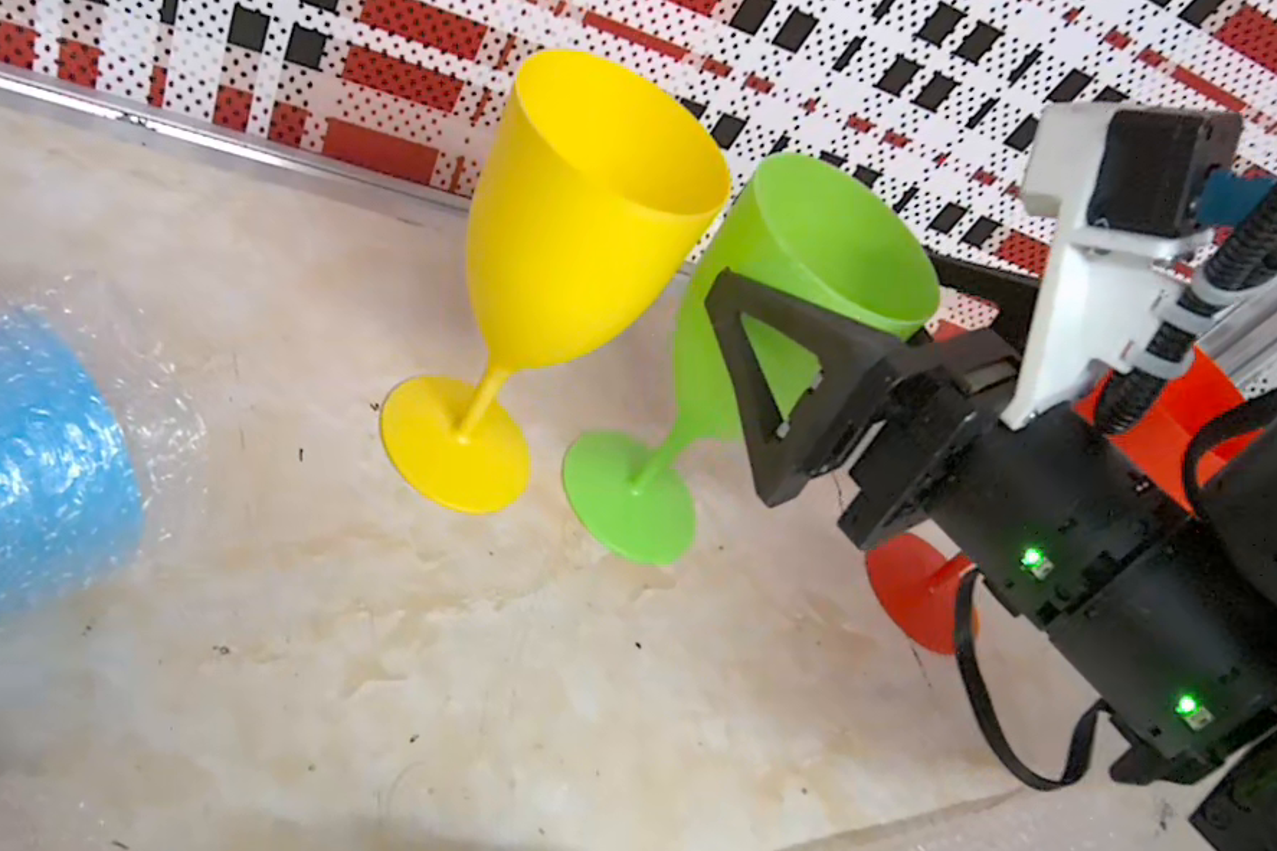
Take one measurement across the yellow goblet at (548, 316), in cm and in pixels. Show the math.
True size ≈ 18.4 cm
Opposite edges: (470, 511), (645, 80)
Apparent size = √((645 − 470)² + (511 − 80)²) = 465 px
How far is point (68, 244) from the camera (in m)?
0.43
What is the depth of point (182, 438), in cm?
30.5
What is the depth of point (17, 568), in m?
0.28
